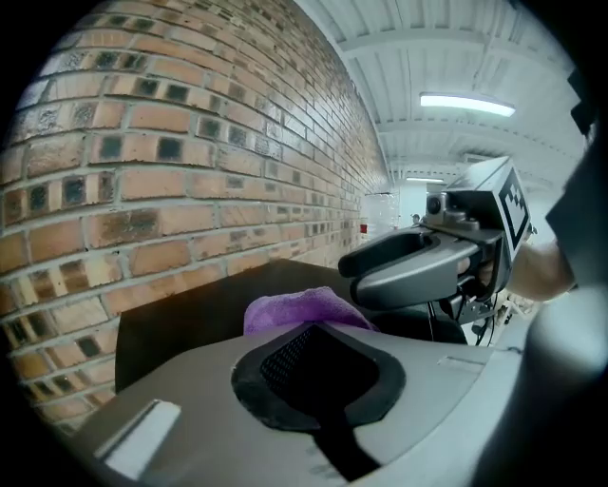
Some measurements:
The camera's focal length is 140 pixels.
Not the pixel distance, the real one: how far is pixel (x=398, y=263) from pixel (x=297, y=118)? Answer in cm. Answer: 56.7
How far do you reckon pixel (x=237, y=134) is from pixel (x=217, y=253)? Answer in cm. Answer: 27.3
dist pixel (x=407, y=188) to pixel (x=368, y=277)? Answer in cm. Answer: 528.6
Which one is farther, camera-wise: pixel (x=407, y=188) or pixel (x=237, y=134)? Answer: pixel (x=407, y=188)
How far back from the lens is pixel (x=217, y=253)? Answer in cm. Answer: 27.6
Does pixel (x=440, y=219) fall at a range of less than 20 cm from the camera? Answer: yes
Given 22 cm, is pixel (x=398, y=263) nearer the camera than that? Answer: yes
